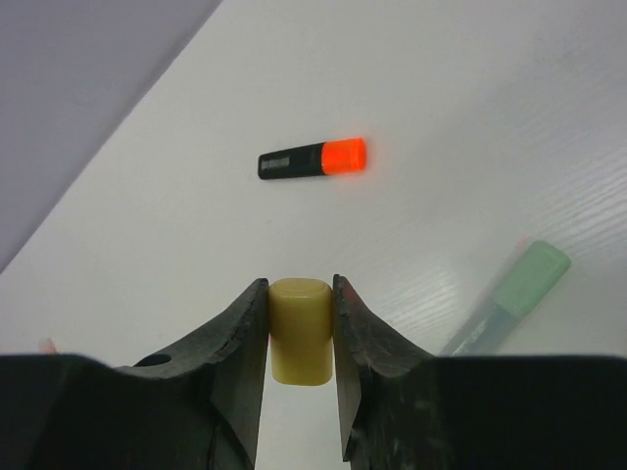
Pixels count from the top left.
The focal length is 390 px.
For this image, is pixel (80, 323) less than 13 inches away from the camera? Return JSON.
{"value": false}
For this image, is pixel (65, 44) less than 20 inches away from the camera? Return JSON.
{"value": true}
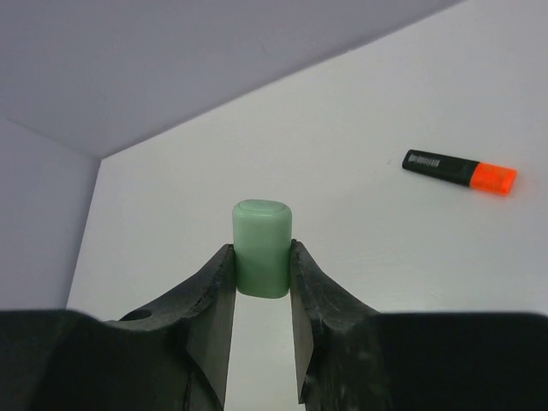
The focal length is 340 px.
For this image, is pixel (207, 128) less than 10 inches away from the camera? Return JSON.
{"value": false}
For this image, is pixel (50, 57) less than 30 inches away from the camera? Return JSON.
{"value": true}
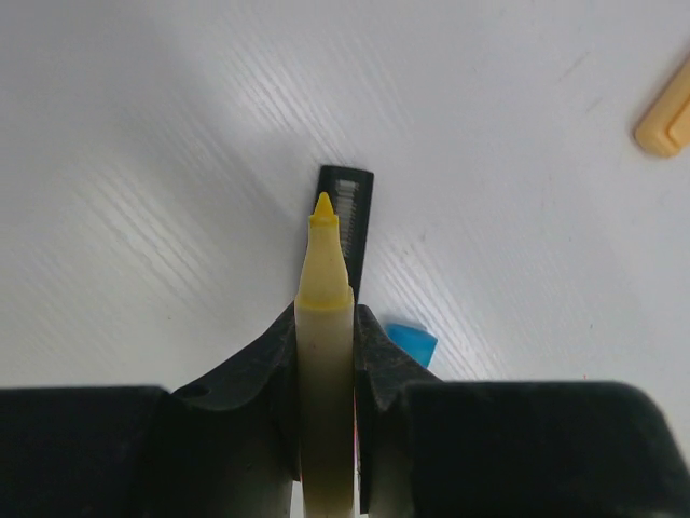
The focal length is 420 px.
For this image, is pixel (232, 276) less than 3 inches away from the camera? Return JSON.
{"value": false}
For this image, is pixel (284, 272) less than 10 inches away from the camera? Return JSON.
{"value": true}
